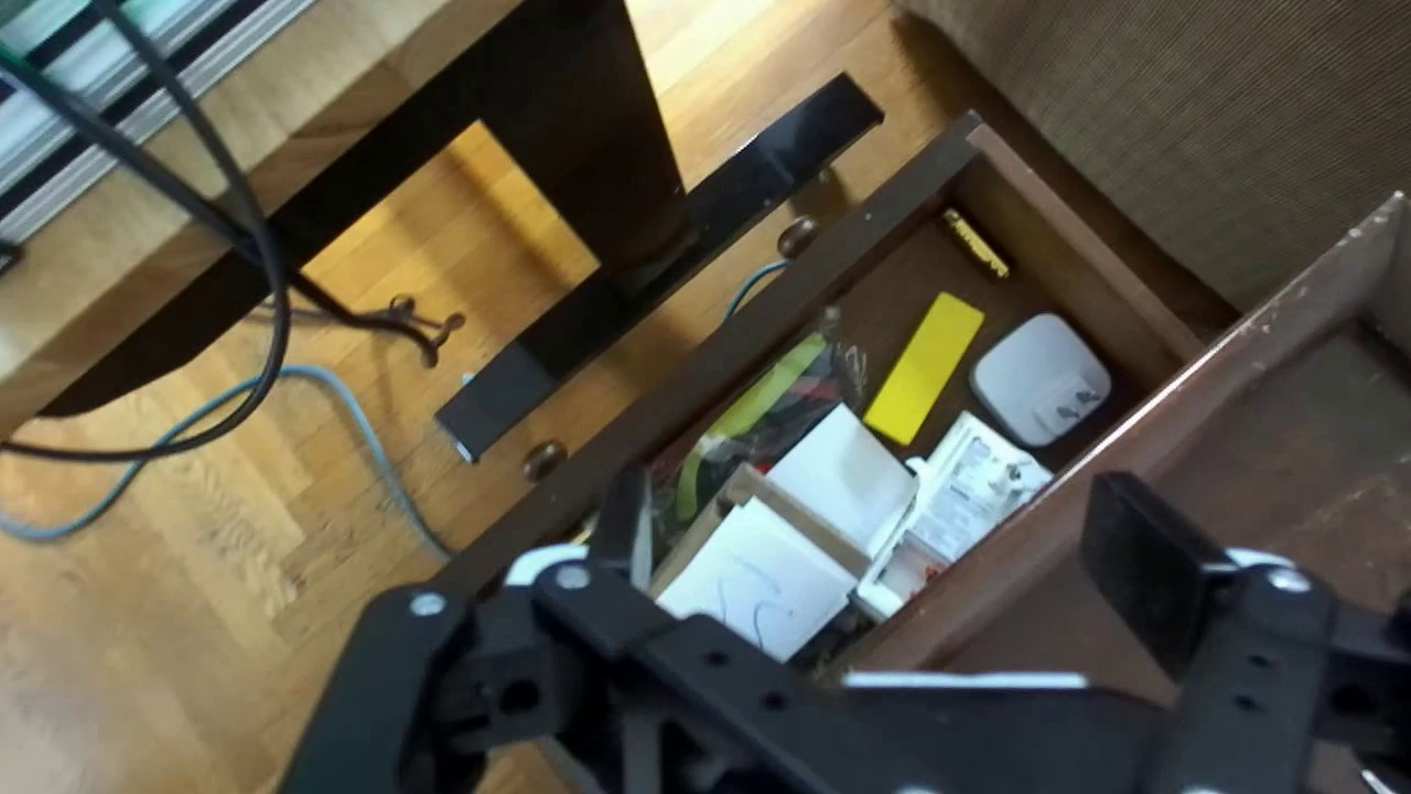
<question>How long is the yellow block, measured along its longest visible side? Give it in mm. Return JSON.</question>
<answer>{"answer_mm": 87}</answer>
<question>Tell me if the yellow block would slide into a 60 mm opening without touching the sides. Return JSON.</question>
<answer>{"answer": true}</answer>
<question>Along the viewing direction, how far away is the yellow block? Give it in mm. Return JSON.</question>
<answer>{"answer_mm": 444}</answer>
